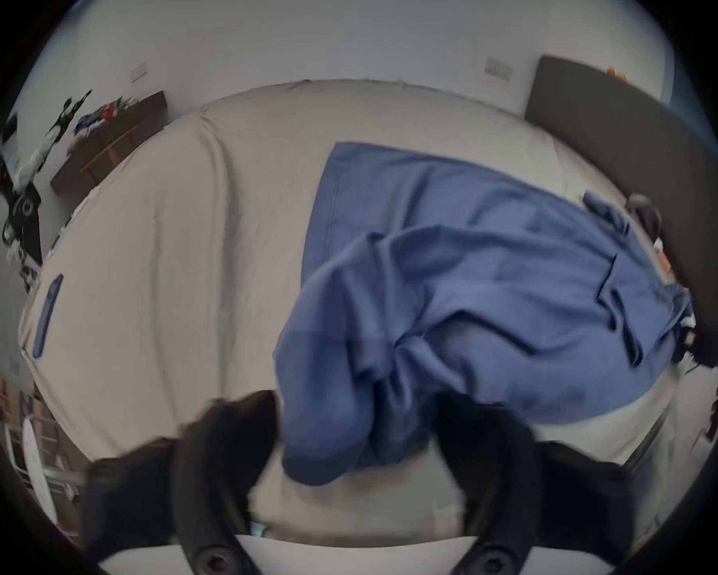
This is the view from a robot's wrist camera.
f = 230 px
Operator: Looking at this photo, is point (198,133) or point (194,316) farther from where the picture was taken?
Robot: point (198,133)
Operator: Please determine how far apart point (215,132) and point (458,280) are. In inches, please. Leave out the unit.
Robot: 22.9
Operator: How far is point (198,133) away from point (394,136) in inches? Leave out the unit.
Robot: 19.5
Operator: I'd like the distance from the camera to point (458,280). In inches, please. Leave out the unit.
Robot: 6.9
Operator: Find the distance between point (459,113) and the camera. In inches, please. Leave out the unit.
Robot: 19.4
Operator: camera to point (394,136) distance pls
In inches, please. Leave out the unit.
Robot: 12.3
